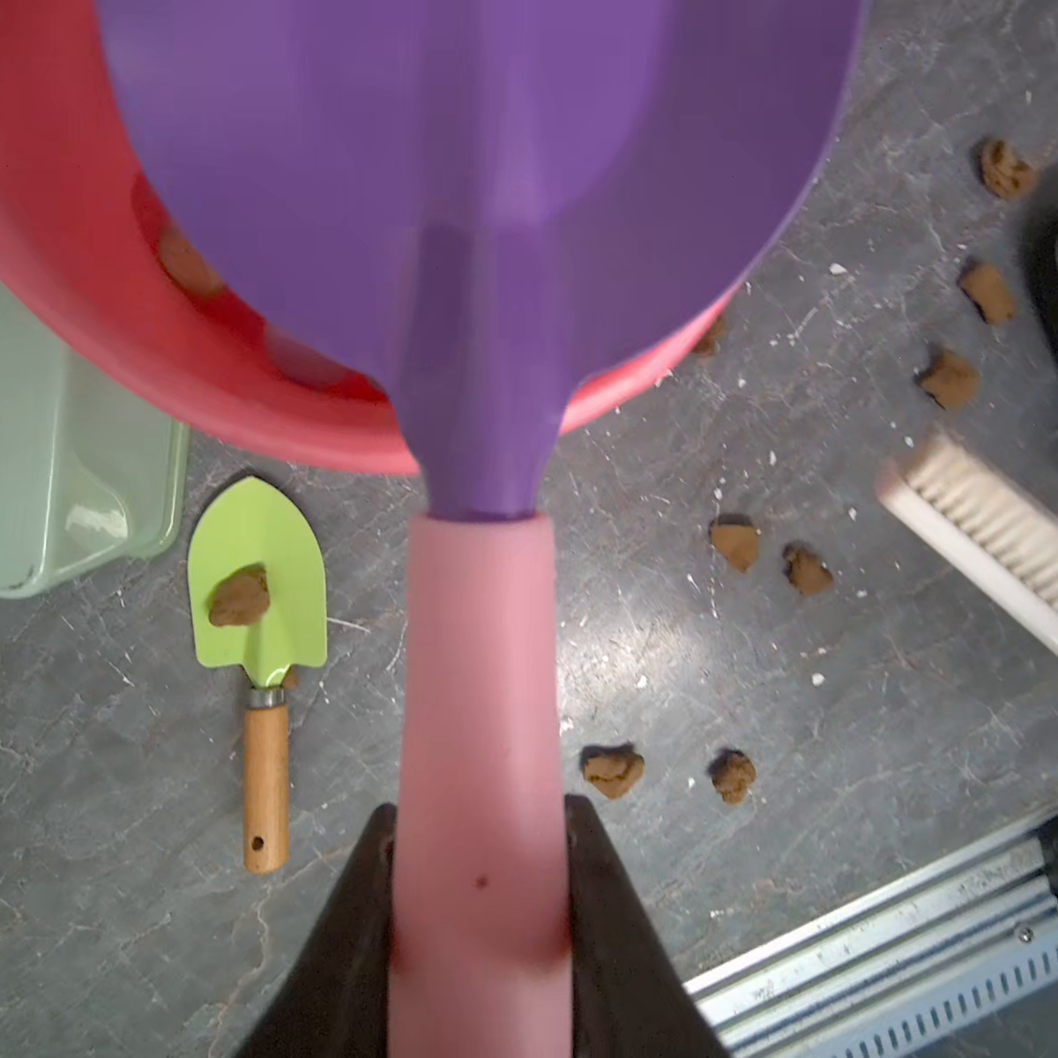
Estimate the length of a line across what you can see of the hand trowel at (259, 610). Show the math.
True size ~ 19.0 cm
Edge pixels: (245, 477), (286, 859)
Size in the image = sqrt((286 - 245)**2 + (859 - 477)**2) = 384 px
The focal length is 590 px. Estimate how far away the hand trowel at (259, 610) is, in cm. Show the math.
Depth = focal length * true size / size in the image = 590 * 19.0 / 384 = 29.2 cm
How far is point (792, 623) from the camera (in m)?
0.357
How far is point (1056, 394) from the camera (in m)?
0.354
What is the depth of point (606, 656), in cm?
34.7
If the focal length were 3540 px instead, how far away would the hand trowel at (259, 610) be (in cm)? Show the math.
Depth = focal length * true size / size in the image = 3540 * 19.0 / 384 = 175.2 cm
